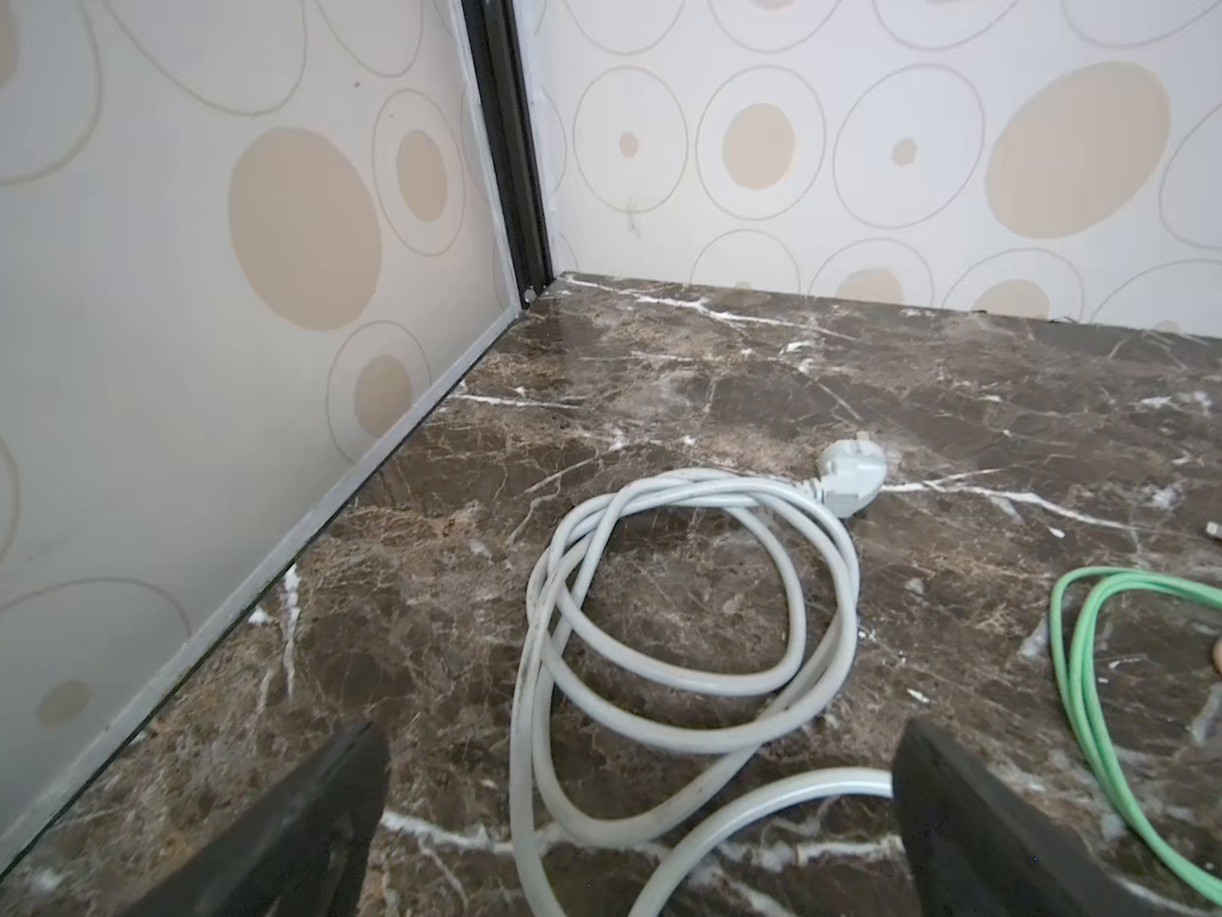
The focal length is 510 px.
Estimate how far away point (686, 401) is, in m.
0.339
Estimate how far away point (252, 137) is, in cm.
26.9
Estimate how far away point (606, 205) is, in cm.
48.2
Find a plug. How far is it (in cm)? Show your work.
Position in the image: (851, 463)
Edges: (822, 503), (877, 443)
Apparent size = √((877 − 822)² + (503 − 443)²) = 81 px
Actual size ≈ 4.0 cm
Distance = focal length × actual size ÷ apparent size = 510 × 4.0 ÷ 81 = 25.2 cm
